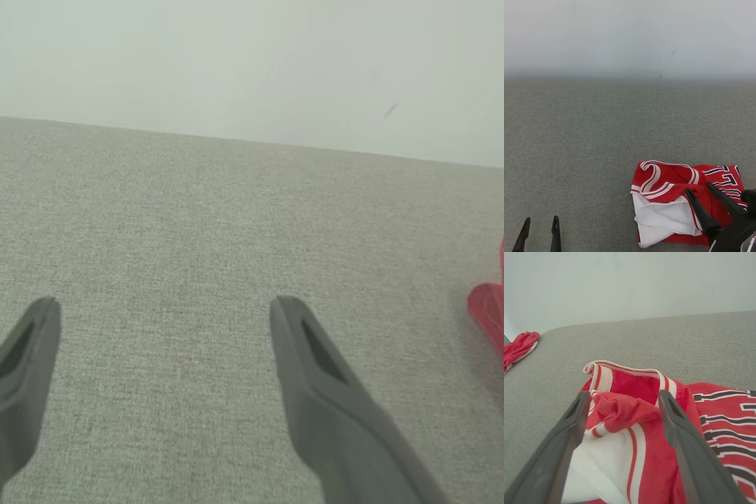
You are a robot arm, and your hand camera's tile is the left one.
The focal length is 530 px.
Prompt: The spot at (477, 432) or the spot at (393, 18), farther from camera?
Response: spot at (393, 18)

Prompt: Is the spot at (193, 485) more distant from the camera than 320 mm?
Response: no

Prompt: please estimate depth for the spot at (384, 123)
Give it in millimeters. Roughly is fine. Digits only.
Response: 666

